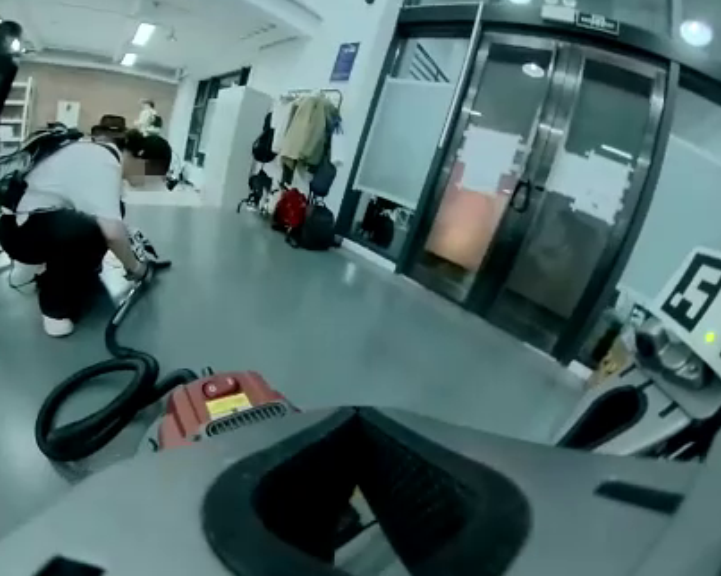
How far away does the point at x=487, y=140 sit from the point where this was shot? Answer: 2016mm.
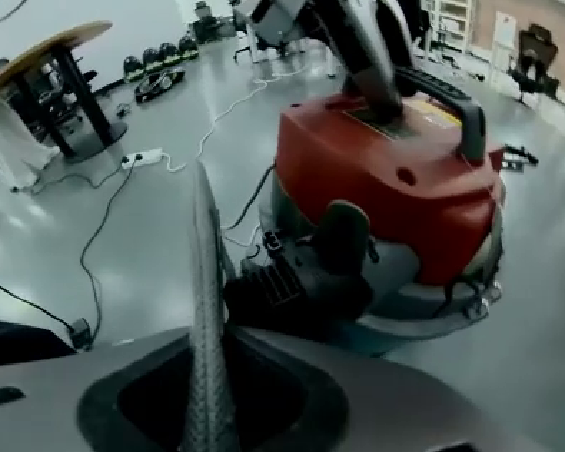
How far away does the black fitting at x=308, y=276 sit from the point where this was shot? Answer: 140mm.
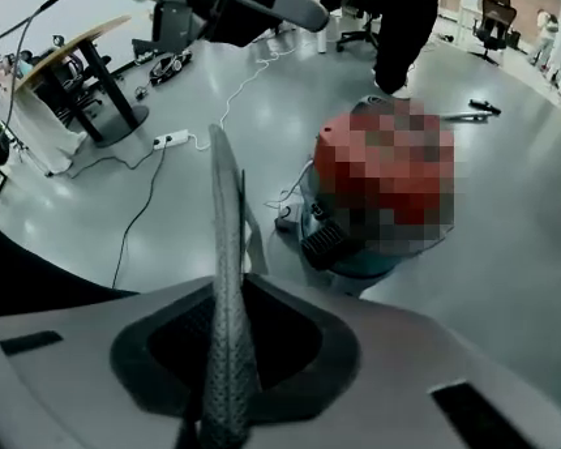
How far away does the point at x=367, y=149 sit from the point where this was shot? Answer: 275mm.
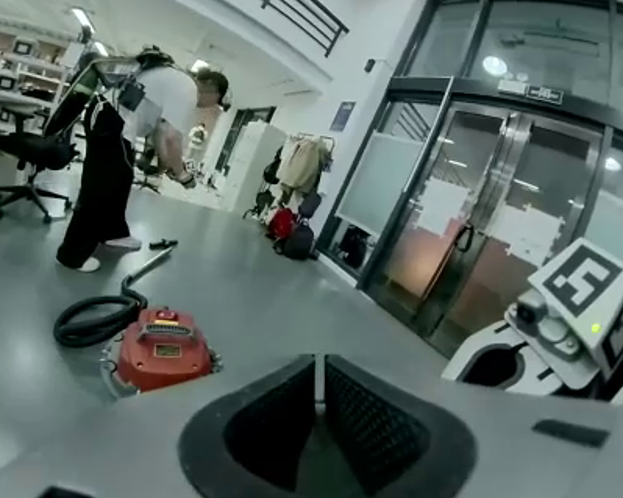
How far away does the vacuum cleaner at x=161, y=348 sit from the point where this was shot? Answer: 495mm.
